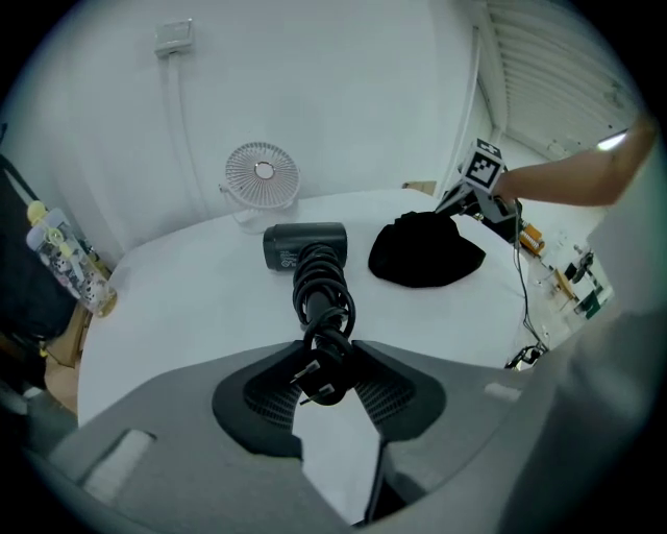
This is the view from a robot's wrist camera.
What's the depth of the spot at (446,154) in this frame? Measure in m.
About 1.041 m
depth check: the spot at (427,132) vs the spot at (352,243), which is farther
The spot at (427,132)
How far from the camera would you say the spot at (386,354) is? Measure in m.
About 0.084 m
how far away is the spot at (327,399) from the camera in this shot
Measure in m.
About 0.092 m
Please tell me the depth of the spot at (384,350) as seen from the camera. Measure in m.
About 0.088 m
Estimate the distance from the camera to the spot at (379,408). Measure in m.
About 0.075 m
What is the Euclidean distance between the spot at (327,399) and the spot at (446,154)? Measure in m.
About 1.773 m
